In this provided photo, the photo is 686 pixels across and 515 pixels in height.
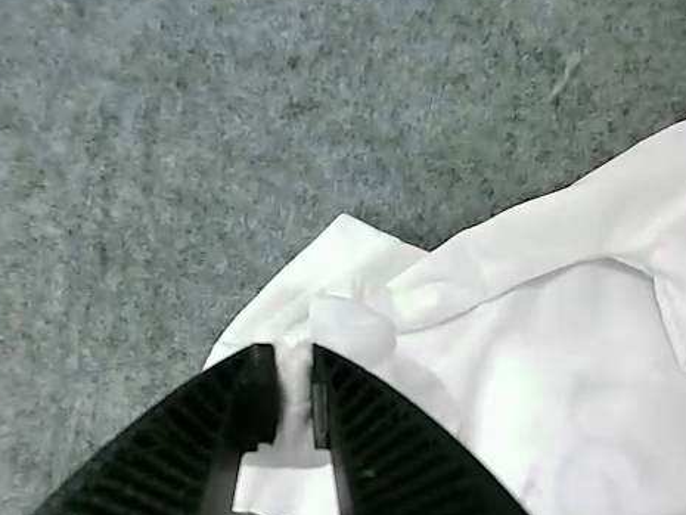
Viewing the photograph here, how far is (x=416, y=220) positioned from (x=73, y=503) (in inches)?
5.41

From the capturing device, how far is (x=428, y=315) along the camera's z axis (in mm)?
188

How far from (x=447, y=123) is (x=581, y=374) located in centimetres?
8.2

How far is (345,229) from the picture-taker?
0.199m

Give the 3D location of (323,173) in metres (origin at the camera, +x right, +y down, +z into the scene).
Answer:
(-0.006, -0.025, 0.201)

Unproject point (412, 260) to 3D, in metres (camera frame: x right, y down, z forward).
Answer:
(0.020, 0.001, 0.195)

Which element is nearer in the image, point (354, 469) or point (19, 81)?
point (354, 469)

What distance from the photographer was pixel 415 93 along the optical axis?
0.201 metres

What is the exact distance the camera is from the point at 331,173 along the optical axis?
0.661 feet

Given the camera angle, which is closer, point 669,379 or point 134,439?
point 134,439

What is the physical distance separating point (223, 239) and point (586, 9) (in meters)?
0.127

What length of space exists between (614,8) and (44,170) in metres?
0.176

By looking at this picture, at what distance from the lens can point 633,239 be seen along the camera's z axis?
0.196m

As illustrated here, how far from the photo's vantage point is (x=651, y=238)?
195mm

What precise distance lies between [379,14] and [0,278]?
0.140 meters

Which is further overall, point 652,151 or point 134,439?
point 652,151

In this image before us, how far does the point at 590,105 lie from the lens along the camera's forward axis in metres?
0.202

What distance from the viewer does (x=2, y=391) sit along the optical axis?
20.5cm

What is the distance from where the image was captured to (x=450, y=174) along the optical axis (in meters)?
0.202

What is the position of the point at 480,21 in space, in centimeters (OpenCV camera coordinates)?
(4.0, -7.0, 20.1)
